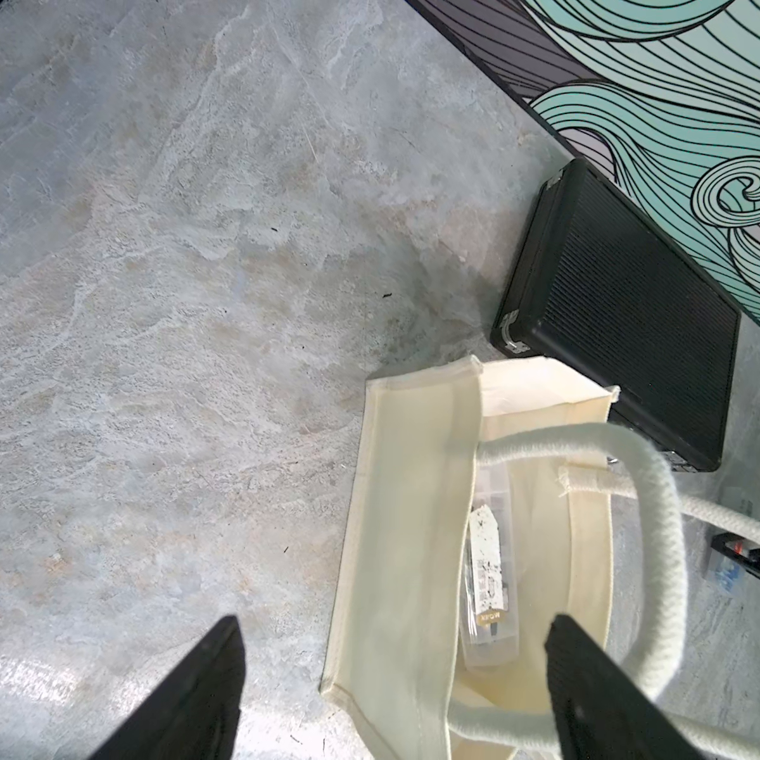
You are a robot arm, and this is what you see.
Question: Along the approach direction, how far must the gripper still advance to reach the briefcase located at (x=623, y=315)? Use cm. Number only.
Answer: 37.2

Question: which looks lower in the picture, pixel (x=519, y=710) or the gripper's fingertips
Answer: pixel (x=519, y=710)

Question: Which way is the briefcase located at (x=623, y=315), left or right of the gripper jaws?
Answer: right

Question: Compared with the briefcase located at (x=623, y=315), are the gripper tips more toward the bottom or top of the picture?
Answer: bottom

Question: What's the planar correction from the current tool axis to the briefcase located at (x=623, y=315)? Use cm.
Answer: right 24.2 and down 5.2

